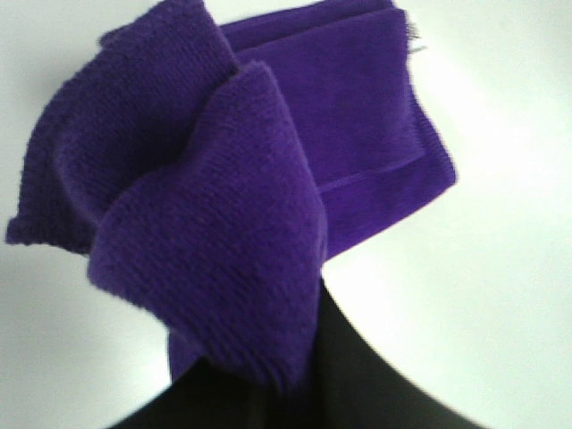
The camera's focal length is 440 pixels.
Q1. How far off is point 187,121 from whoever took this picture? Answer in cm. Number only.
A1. 11.0

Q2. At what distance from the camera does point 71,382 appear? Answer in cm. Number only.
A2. 19.2

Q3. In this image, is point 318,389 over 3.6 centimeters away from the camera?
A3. yes

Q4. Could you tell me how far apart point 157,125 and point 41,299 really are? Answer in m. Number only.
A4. 0.124

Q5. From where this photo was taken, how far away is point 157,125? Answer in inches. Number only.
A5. 4.3

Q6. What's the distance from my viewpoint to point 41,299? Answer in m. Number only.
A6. 0.189

